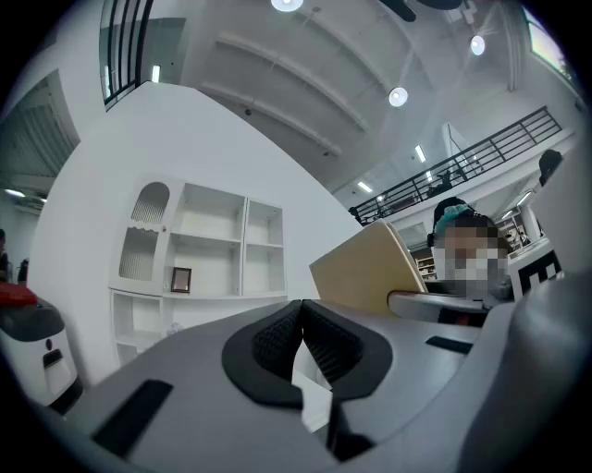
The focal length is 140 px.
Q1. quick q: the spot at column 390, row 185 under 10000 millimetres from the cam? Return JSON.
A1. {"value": true}

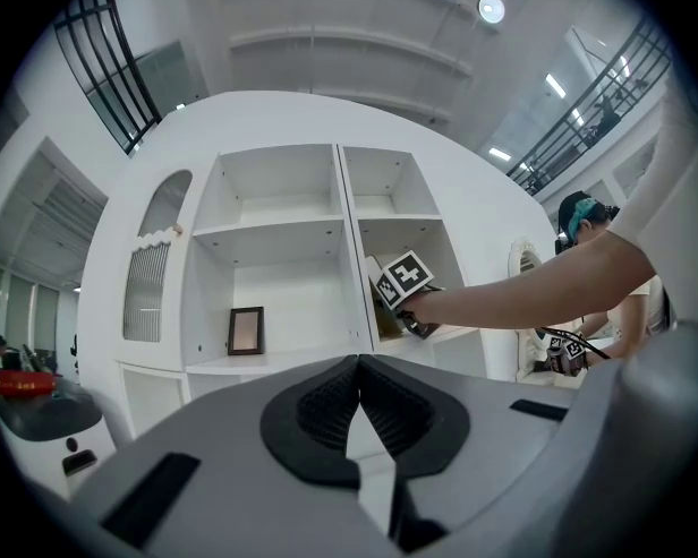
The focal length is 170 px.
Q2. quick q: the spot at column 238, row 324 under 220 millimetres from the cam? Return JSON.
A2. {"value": false}

